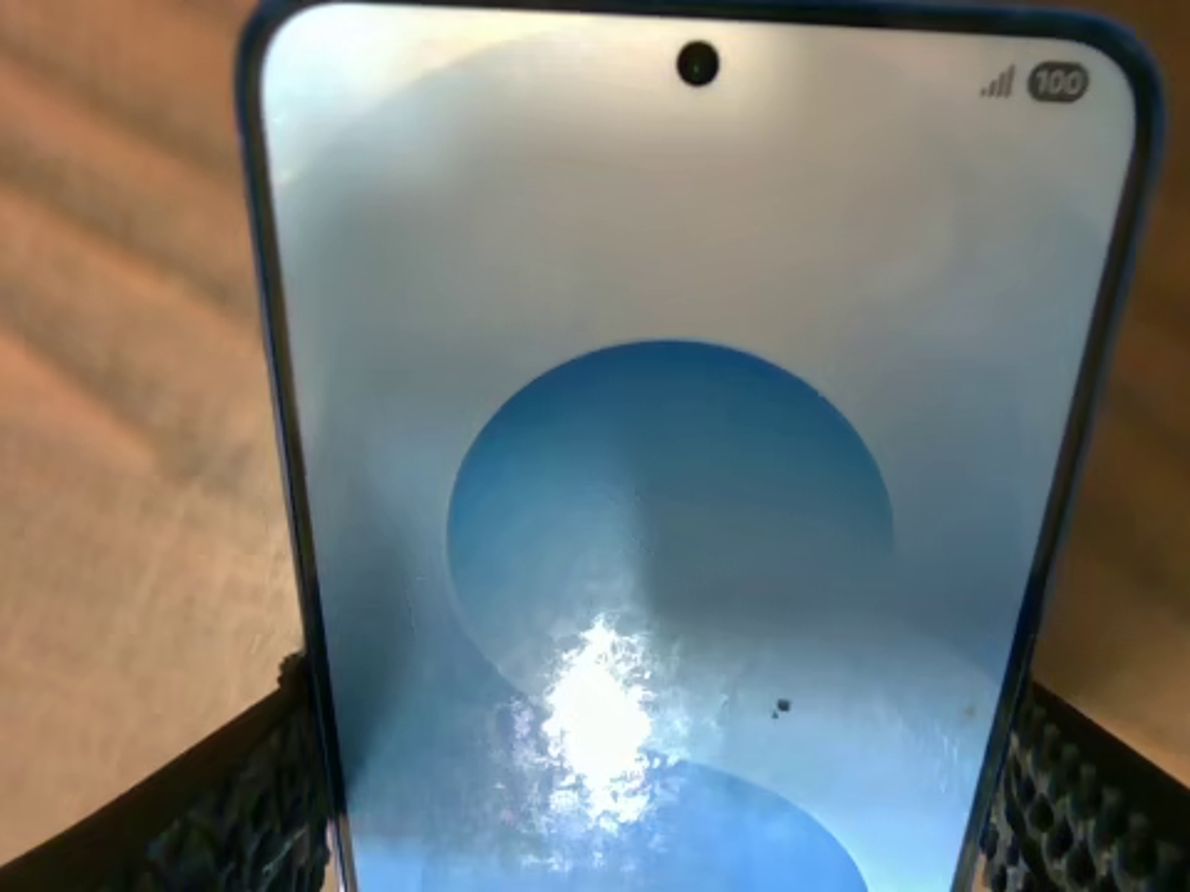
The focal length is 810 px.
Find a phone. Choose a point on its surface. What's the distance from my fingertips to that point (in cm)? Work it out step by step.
Where the fingertips would meet: pixel (657, 731), depth ≈ 9.5 cm
Phone: pixel (695, 249), depth ≈ 6.8 cm
Ahead = object depth − fingertip depth = 6.8 − 9.5 = -2.7 cm
Right of the fingertips ≈ 0.3 cm
Down from the fingertips ≈ -5.0 cm
Total distance = √(ahead² + right² + down²) = √((-2.7)² + 0.3² + (-5.0)²) = 5.7 cm
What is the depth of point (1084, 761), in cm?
7.6
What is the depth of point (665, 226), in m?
0.067
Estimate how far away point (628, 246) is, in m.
0.068
